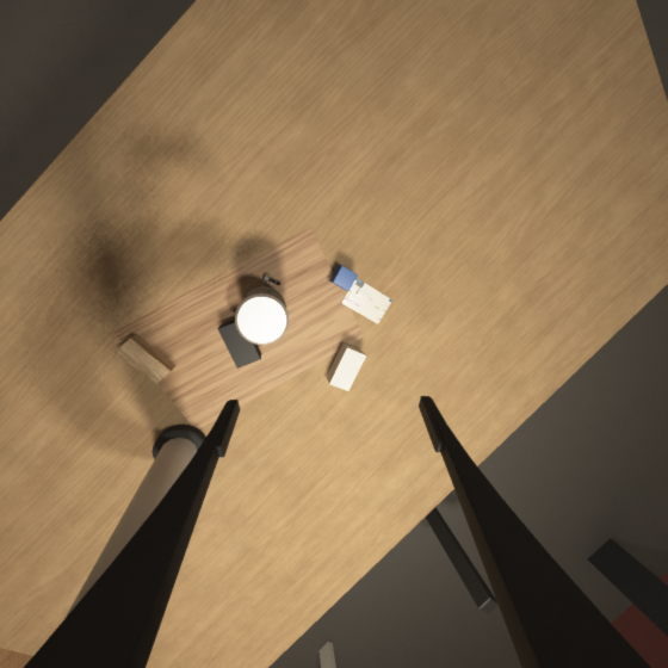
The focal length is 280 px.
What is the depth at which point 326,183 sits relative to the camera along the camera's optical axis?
45.9cm

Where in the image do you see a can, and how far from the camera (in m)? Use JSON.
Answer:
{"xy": [261, 316], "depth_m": 0.385}

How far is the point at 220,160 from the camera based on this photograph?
0.420 metres

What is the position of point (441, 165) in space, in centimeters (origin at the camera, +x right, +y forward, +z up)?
(19.1, 49.0, 29.9)

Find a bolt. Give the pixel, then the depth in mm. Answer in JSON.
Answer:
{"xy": [272, 280], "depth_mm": 472}

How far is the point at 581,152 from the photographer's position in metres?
0.538

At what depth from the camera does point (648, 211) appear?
1.993 ft

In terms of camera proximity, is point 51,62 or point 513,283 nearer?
point 513,283

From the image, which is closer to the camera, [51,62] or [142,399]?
[142,399]

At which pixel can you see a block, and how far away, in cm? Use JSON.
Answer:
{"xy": [346, 366], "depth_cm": 51.8}

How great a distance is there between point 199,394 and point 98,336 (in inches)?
7.16

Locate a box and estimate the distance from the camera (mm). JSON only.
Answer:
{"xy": [239, 345], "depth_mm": 466}

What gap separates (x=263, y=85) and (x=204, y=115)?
0.097 meters

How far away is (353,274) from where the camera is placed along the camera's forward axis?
0.475m

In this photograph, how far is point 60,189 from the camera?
39.0cm

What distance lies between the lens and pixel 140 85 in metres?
0.379

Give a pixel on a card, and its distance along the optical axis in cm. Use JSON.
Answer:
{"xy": [366, 301], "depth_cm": 52.6}

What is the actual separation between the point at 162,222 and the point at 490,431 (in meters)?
0.809

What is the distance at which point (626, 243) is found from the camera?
618mm

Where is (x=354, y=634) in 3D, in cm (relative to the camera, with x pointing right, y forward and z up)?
(14.6, 193.7, -210.2)

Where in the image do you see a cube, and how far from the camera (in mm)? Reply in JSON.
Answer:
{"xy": [344, 277], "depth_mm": 472}

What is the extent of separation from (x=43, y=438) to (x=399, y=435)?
0.662 m

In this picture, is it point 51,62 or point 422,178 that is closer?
point 422,178
